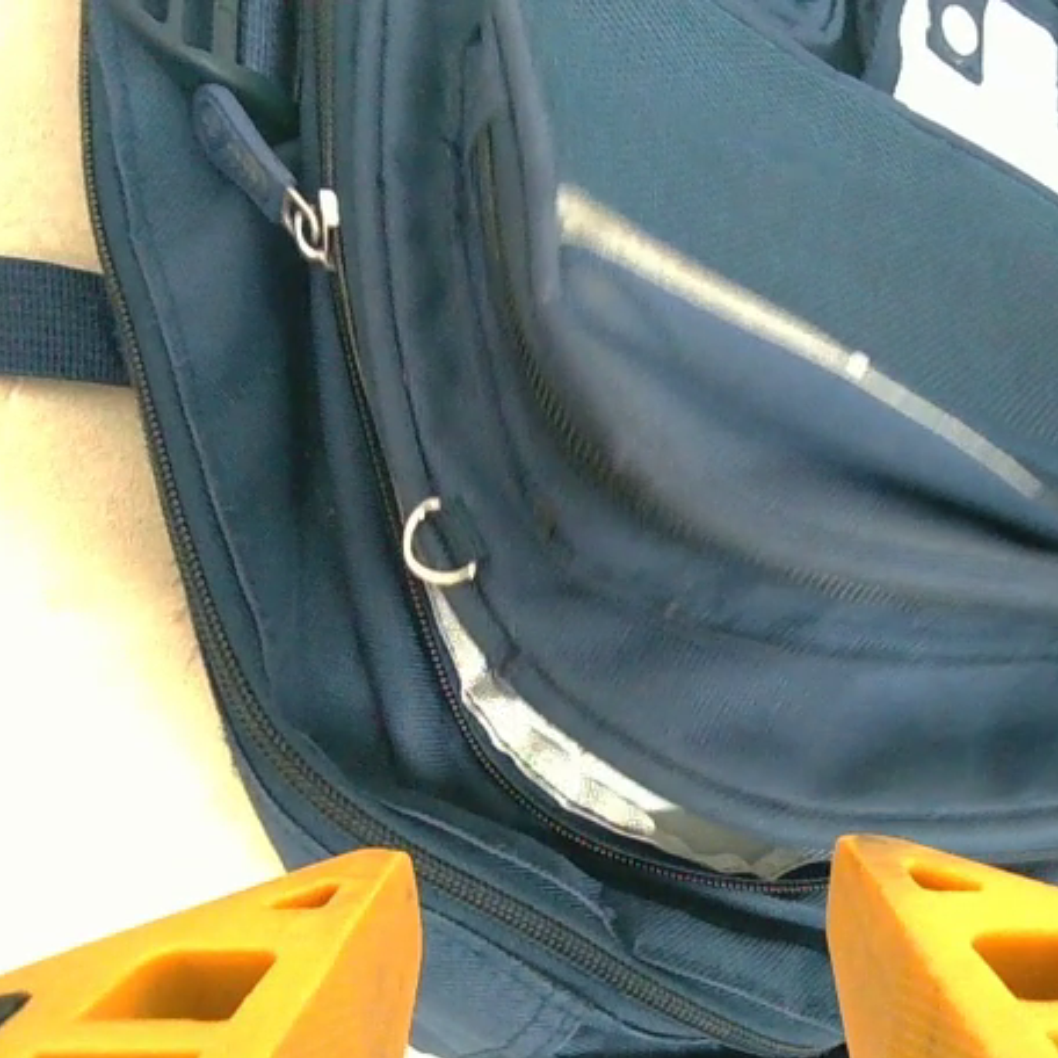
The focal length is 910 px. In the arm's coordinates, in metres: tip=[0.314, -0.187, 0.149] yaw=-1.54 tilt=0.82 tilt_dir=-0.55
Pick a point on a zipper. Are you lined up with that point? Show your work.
Zipper: pixel (325, 799)
Going straight down, the gripper lands at: (388, 819)
Offset right in the picture ≈ -0.010 m
Offset up in the picture ≈ 0.003 m
Picture right, in the arm's axes = (cos(yaw), sin(yaw)) = (cos(-1.54), sin(-1.54)) = (0.031, -1.000)
Picture up, in the arm's axes = (-sin(yaw), cos(yaw)) = (1.000, 0.031)
Move = offset right × picture right + offset up × picture up = -0.010 × (0.031, -1.000) + 0.003 × (1.000, 0.031) = (0.003, 0.010) m
Goal = tip + move = (0.314, -0.187) + (0.003, 0.010) = (0.317, -0.177) m
Length of the move = √(0.003² + 0.010²) = 0.010 m
Lined up (within 0.02 m)? 0.010 < 0.02, so yes
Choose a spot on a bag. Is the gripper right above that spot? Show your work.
Bag: pixel (527, 555)
Going straight down, the gripper lands at: (388, 819)
Offset right in the picture ≈ 0.012 m
Offset up in the picture ≈ 0.045 m
Picture right, in the arm's axes = (cos(yaw), sin(yaw)) = (cos(-1.54), sin(-1.54)) = (0.031, -1.000)
Picture up, in the arm's axes = (-sin(yaw), cos(yaw)) = (1.000, 0.031)
Move = offset right × picture right + offset up × picture up = 0.012 × (0.031, -1.000) + 0.045 × (1.000, 0.031) = (0.045, -0.011) m
Goal = tip + move = (0.314, -0.187) + (0.045, -0.011) = (0.359, -0.198) m
Length of the move = √(0.045² + (-0.011)²) = 0.046 m
Lined up (within 0.02 m)? 0.046 ≥ 0.02, so no
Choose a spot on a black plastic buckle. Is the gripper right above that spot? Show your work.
Black plastic buckle: pixel (191, 35)
Going straight down, the gripper lands at: (388, 819)
Offset right in the picture ≈ -0.046 m
Offset up in the picture ≈ 0.142 m
Picture right, in the arm's axes = (cos(yaw), sin(yaw)) = (cos(-1.54), sin(-1.54)) = (0.031, -1.000)
Picture up, in the arm's axes = (-sin(yaw), cos(yaw)) = (1.000, 0.031)
Move = offset right × picture right + offset up × picture up = -0.046 × (0.031, -1.000) + 0.142 × (1.000, 0.031) = (0.141, 0.050) m
Goal = tip + move = (0.314, -0.187) + (0.141, 0.050) = (0.455, -0.137) m
Length of the move = √(0.141² + 0.050²) = 0.150 m
Lined up (within 0.02 m)? 0.150 ≥ 0.02, so no
